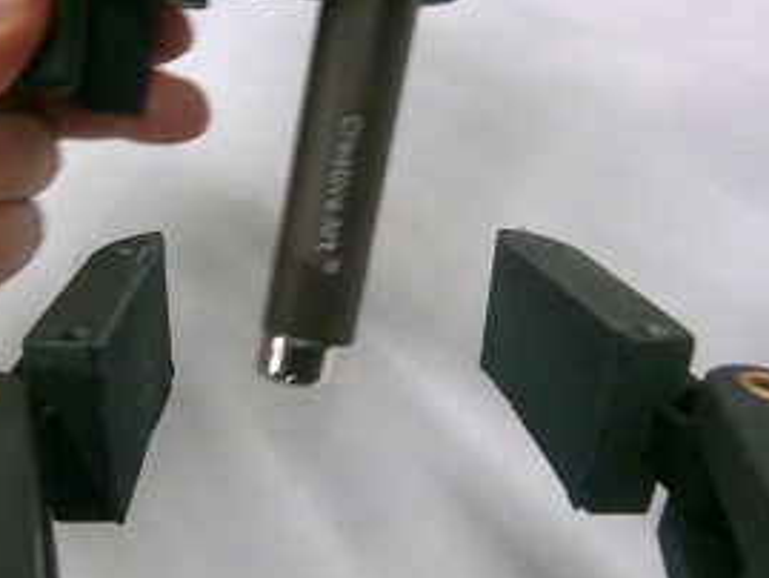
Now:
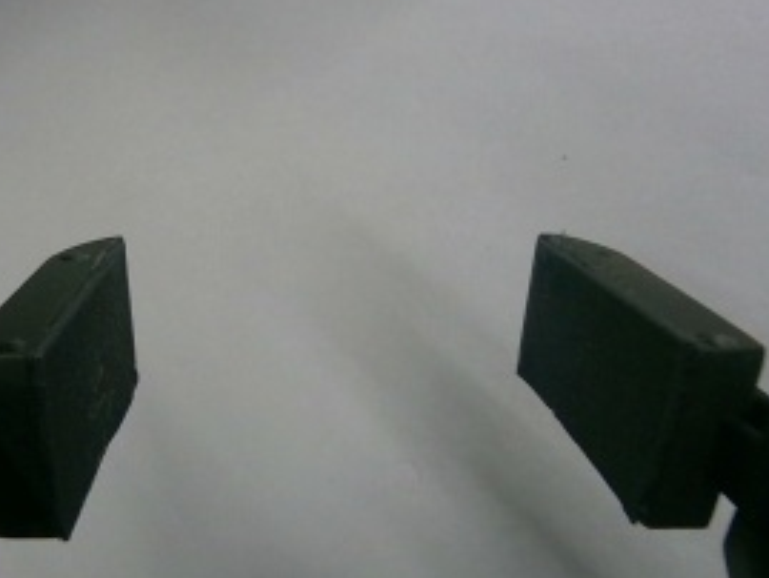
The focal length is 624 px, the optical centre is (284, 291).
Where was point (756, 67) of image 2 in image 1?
out of view
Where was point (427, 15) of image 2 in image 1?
out of view
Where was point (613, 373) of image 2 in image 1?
on the gripper
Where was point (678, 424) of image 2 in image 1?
on the gripper
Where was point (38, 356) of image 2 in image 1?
on the gripper
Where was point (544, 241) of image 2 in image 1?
on the gripper
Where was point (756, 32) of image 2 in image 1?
out of view
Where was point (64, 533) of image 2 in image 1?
on the gripper
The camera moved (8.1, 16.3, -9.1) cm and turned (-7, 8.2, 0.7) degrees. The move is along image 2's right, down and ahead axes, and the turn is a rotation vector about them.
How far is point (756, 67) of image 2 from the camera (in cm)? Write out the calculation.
In image 1: out of view, so can't triangulate
Estimated depth ~ 15.3 cm
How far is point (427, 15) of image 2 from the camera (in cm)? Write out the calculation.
In image 1: out of view, so can't triangulate
Estimated depth ~ 19.6 cm
